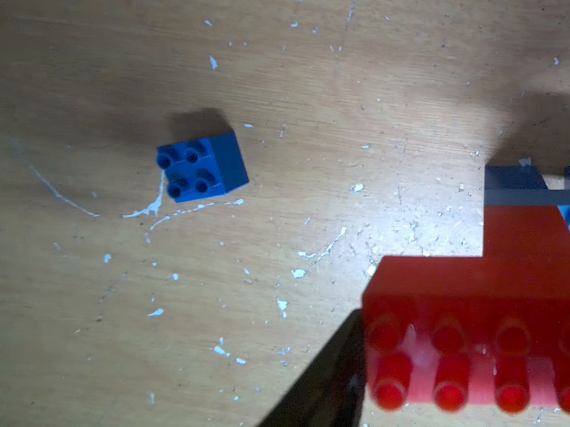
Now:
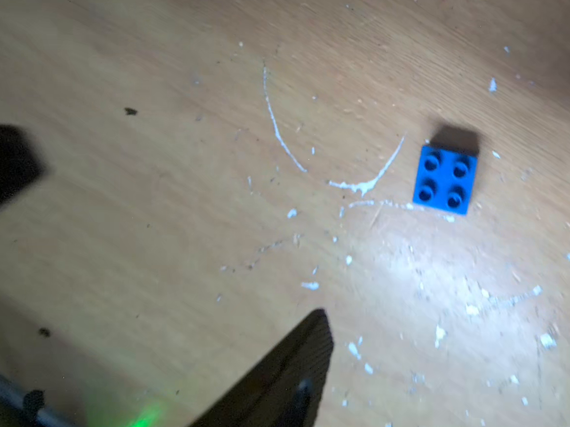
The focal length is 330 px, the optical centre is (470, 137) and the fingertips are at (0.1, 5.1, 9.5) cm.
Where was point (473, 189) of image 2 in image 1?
[245, 165]
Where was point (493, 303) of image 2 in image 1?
[313, 259]
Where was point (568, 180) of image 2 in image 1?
[321, 120]
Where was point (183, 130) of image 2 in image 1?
out of view
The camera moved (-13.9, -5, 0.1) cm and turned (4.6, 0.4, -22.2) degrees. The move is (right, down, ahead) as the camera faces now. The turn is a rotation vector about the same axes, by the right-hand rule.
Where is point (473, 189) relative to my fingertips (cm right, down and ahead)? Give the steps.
In image 1: (245, 165)
Lens distortion: small
With the camera's turn undone = (245, 165) rotated by (-4.6, -0.4, 22.2) degrees = (243, 103)
Disparity in x = 243 - 473 = -230 px
Pixels from centre = 243 - 470 = -227 px
Depth = (focal length * move right - pixels from centre * move ahead) / disparity = (330 * (-13.9) - (-227) * 0.1) / (-230) = (-4587 - (-22.7)) / (-230) = -4564.3 / (-230) = 19.8 cm
Right of the camera ≈ 0.2 cm
Down from the camera ≈ 2.9 cm
From the fingertips = (right, down, depth) - fingertips = (0.2, 2.9, 19.8) - (0.1, 5.1, 9.5) = (0.1, -2.2, 10.3) cm
Between the fingers? no
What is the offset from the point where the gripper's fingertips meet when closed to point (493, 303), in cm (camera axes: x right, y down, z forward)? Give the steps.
In image 1: (313, 259)
Lens distortion: small
With the camera's turn undone = (313, 259) rotated by (-4.6, -0.4, 22.2) degrees = (265, 218)
Disparity in x = 265 - 493 = -228 px
Pixels from centre = 265 - 470 = -205 px
Depth = (focal length * move right - pixels from centre * move ahead) / disparity = (330 * (-13.9) - (-205) * 0.1) / (-228) = (-4587 - (-20.5)) / (-228) = -4566.5 / (-228) = 20.0 cm
Right of the camera ≈ 1.4 cm
Down from the camera ≈ 9.4 cm
From the fingertips = (right, down, depth) - fingertips = (1.4, 9.4, 20.0) - (0.1, 5.1, 9.5) = (1.3, 4.3, 10.5) cm
Between the fingers? no
